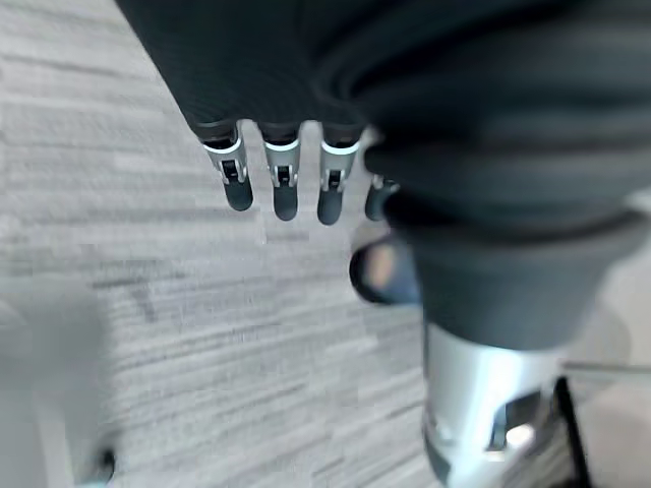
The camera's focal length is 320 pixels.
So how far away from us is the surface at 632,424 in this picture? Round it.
Depth: 106 cm.
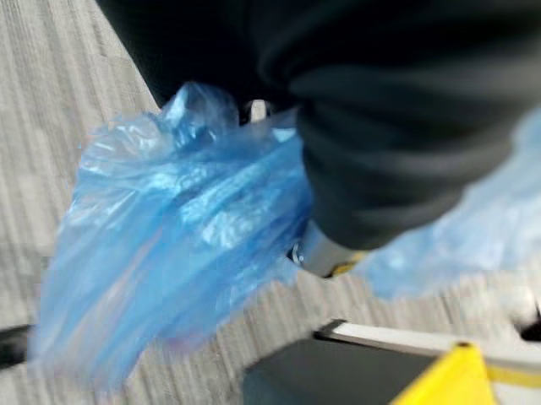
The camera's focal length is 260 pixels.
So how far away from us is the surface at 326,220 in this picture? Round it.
Depth: 8 cm.
